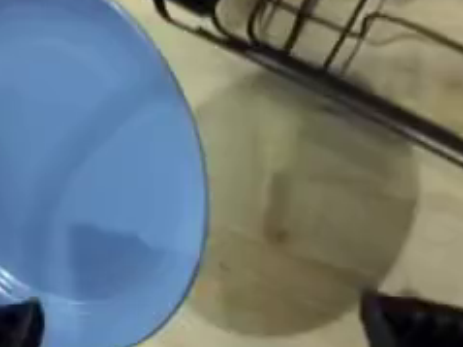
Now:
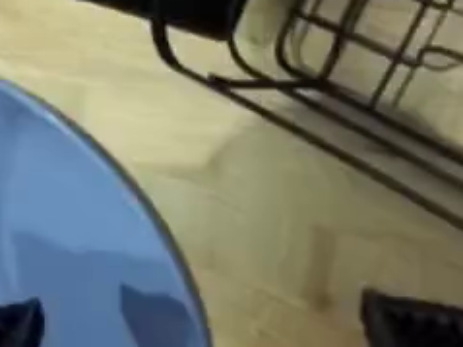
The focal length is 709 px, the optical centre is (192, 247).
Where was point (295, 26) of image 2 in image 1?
[264, 9]
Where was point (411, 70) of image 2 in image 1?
[356, 45]
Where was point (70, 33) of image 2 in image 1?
hidden
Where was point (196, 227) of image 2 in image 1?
hidden
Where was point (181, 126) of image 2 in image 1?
hidden
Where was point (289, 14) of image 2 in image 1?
out of view
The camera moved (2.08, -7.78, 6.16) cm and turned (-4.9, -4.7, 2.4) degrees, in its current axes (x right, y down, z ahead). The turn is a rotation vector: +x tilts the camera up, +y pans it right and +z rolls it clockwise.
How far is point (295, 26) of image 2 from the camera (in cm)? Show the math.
Match in image 1: (264, 9)
Lens distortion: small
Corrected for the turn = (264, 9) rotated by (4.9, 4.7, -2.4) degrees = (315, -68)
Shift in y = -68 - 26 = -94 px
Pixels from centre = -68 - 247 = -315 px
Depth = (focal length * move down - pixels from centre * move ahead) / shift = (709 * (-7.78) - (-315) * 6.16) / (-94) = (-5516.02 - (-1940.4)) / (-94) = -3575.62 / (-94) = 38.0 cm
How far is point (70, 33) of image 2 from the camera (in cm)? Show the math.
Match in image 1: hidden, so can't triangulate
Estimated depth ≈ 48.8 cm
